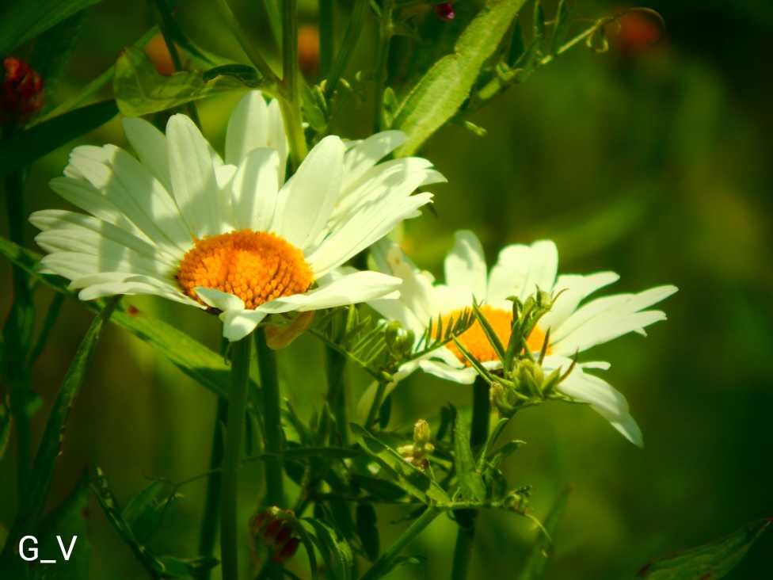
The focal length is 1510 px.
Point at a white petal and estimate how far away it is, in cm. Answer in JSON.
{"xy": [337, 294], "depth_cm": 18.9}
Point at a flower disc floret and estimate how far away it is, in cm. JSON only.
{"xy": [245, 266], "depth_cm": 20.2}
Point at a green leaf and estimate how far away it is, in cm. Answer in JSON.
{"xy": [60, 421], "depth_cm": 19.3}
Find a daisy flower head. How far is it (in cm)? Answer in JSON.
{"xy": [230, 218], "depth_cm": 21.5}
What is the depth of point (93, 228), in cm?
20.3
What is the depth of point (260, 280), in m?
0.200
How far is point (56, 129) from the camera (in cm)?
20.8
